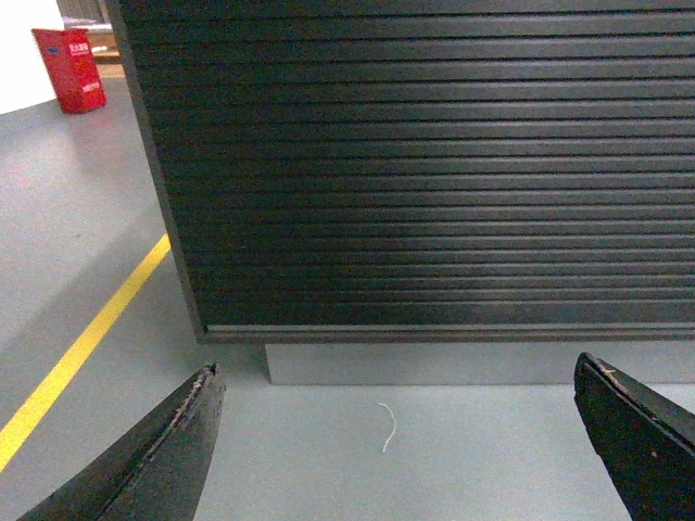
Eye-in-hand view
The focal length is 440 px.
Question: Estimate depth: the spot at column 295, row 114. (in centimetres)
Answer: 54.1 cm.

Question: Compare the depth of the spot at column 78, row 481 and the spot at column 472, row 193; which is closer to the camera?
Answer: The spot at column 78, row 481.

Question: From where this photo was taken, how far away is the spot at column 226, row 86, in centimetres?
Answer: 52.6 cm.

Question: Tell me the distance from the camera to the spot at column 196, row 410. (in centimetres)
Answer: 8.5 cm.

